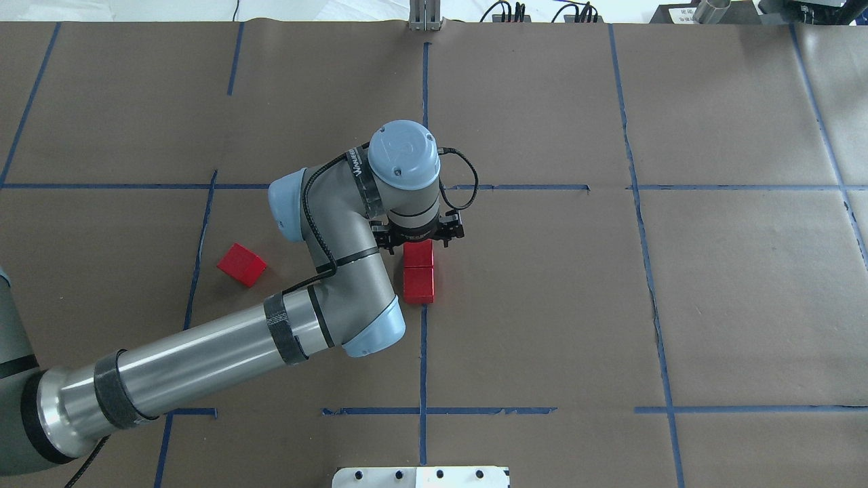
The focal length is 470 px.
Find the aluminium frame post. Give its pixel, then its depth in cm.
(423, 15), 99.2 cm
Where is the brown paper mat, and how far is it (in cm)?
(657, 277), 83.5 cm
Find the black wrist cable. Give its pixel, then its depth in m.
(441, 150), 0.928 m
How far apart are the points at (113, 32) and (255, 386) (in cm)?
83.7
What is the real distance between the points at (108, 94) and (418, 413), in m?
0.89
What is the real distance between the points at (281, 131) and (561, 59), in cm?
60.3
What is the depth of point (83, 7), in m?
1.17
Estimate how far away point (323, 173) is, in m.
0.52
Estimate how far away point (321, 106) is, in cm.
96.5
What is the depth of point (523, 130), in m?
0.94
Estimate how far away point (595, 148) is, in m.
0.93
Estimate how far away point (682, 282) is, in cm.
83.2
